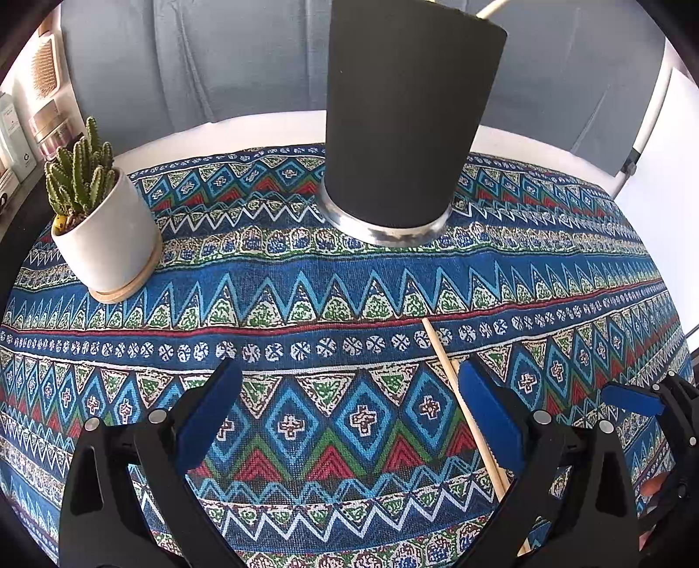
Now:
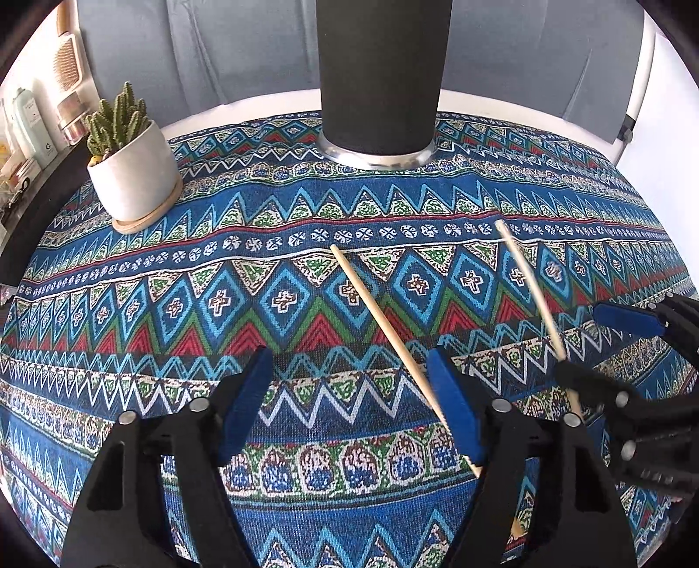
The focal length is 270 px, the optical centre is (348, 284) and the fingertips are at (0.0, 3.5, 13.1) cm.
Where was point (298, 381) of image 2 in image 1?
[311, 506]
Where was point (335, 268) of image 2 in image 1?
[345, 392]
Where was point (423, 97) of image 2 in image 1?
[446, 162]
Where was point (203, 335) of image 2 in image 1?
[208, 457]
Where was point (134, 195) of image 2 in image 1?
[107, 265]
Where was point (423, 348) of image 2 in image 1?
[431, 471]
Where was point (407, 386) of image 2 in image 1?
[413, 506]
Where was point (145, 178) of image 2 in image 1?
[116, 246]
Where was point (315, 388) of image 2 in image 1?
[328, 512]
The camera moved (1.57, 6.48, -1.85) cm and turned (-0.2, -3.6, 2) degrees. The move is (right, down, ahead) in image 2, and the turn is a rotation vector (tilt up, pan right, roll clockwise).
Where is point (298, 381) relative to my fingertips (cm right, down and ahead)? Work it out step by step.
Same point in image 1: (311, 506)
Lens distortion: too large to triangulate
Depth ≈ 11.8 cm
Right of the camera ≈ -2.4 cm
Down from the camera ≈ 4.5 cm
From the fingertips = (right, down, depth) - fingertips = (-2.4, 4.5, 11.8) - (0.0, 3.5, 13.1) = (-2.4, 1.0, -1.3) cm
Between the fingers? maybe
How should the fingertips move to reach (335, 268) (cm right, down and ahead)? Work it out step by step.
Same point in image 1: (345, 392)
Lens distortion: small
Corrected for the turn = (345, 392) rotated by (0.2, 3.6, -2) degrees = (366, 391)
Disparity in y = 391 - 268 = 123 px
Pixels from centre = 391 - 284 = 107 px
Depth = (focal length * move down - pixels from centre * move ahead) / disparity = (270 * 6.48 - 107 * (-1.85)) / 123 = (1749.6 - (-197.95)) / 123 = 1947.55 / 123 = 15.8 cm
Right of the camera = (x - centre x) * depth / focal length = (335 - 348) * 15.8 / 270 = -0.8 cm
Down from the camera = (y - centre y) * depth / focal length = (268 - 284) * 15.8 / 270 = -0.9 cm
From the fingertips = (right, down, depth) - fingertips = (-0.8, -0.9, 15.8) - (0.0, 3.5, 13.1) = (-0.8, -4.4, 2.7) cm
Between the fingers? no
